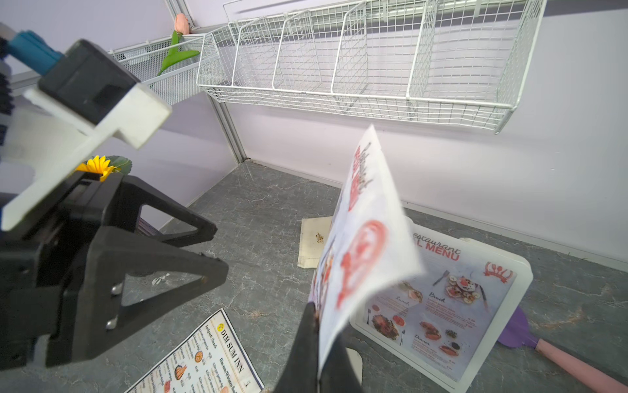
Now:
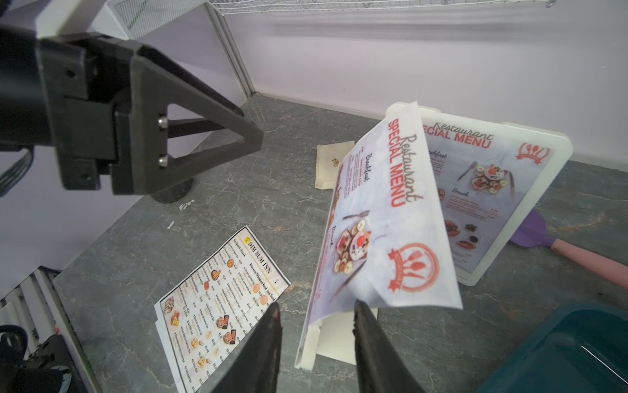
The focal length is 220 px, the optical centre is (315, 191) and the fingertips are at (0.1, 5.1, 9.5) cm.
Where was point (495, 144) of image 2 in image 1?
[463, 259]
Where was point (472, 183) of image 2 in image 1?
[447, 291]
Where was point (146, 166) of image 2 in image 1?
[90, 335]
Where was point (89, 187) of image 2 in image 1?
[18, 366]
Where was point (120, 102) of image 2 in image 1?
[74, 274]
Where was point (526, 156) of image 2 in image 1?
[493, 274]
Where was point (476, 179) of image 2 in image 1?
[450, 287]
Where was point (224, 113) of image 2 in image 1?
[186, 262]
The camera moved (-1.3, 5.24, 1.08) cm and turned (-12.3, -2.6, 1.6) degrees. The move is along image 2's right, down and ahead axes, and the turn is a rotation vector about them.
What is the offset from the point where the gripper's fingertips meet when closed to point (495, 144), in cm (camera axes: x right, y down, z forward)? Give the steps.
Same point in image 1: (463, 259)
Lens distortion: small, but non-square pixels can throw off triangulation
Estimated depth ≈ 20.6 cm
Right of the camera ≈ 16.9 cm
Down from the camera ≈ -4.0 cm
Offset = (right, down, depth) − fingertips = (16.9, -4.0, 20.6) − (0.1, 5.1, 9.5) = (16.8, -9.1, 11.1) cm
Would closing now pinch that exact spot? no
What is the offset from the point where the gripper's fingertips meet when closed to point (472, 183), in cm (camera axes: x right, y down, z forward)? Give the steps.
Same point in image 1: (447, 291)
Lens distortion: small, but non-square pixels can throw off triangulation
Estimated depth ≈ 23.4 cm
Right of the camera ≈ 16.7 cm
Down from the camera ≈ -0.7 cm
Offset = (right, down, depth) − fingertips = (16.7, -0.7, 23.4) − (0.1, 5.1, 9.5) = (16.6, -5.8, 13.9) cm
Would closing now pinch that exact spot? no
